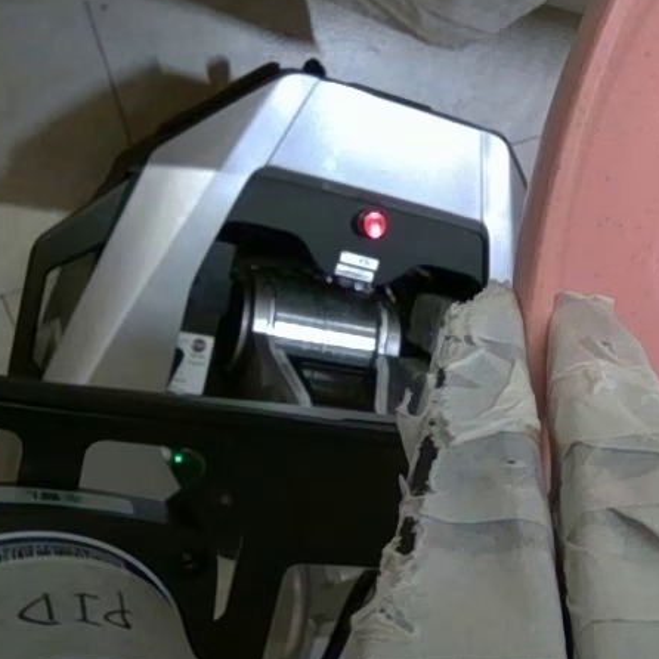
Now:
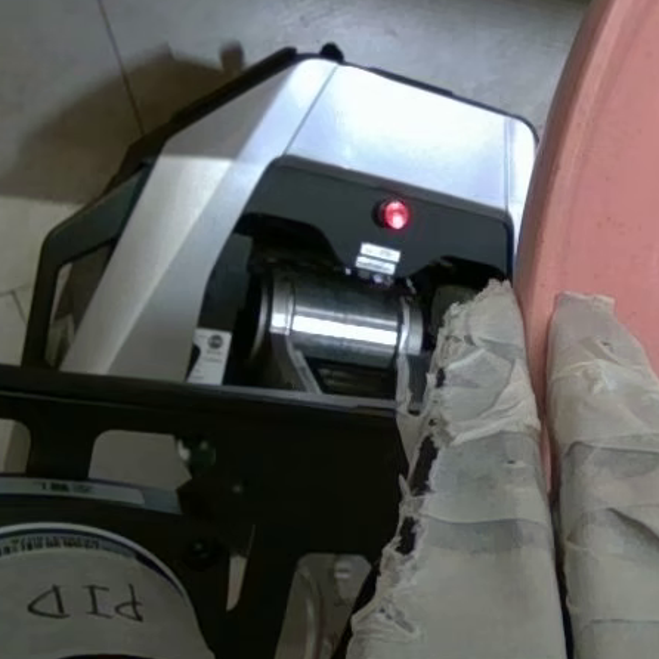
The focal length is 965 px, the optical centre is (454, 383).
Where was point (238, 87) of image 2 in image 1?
[223, 100]
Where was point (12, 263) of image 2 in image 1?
[1, 268]
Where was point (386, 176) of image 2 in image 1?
[366, 187]
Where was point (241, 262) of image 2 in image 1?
[224, 269]
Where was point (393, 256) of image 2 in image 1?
[372, 264]
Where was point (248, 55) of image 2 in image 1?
[234, 69]
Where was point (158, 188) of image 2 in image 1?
[144, 196]
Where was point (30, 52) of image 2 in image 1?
[22, 64]
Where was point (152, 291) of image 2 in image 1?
[137, 296]
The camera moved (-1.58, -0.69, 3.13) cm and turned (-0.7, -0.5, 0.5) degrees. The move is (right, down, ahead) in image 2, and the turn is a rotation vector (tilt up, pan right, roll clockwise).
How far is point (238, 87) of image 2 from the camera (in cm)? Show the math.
Same point in image 1: (223, 100)
Lens distortion: small
With the camera's turn undone = (223, 100) rotated by (0.7, 0.5, -0.5) degrees = (229, 90)
Disparity in x = 229 − 238 = -9 px, too small to triangulate
Estimated depth ≈ 83.8 cm
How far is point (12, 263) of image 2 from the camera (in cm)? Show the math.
Same point in image 1: (1, 268)
Lens distortion: small
With the camera's turn undone = (1, 268) rotated by (0.7, 0.5, -0.5) degrees = (10, 260)
Disparity in y = 260 − 263 = -3 px, too small to triangulate
Estimated depth ≈ 102.0 cm
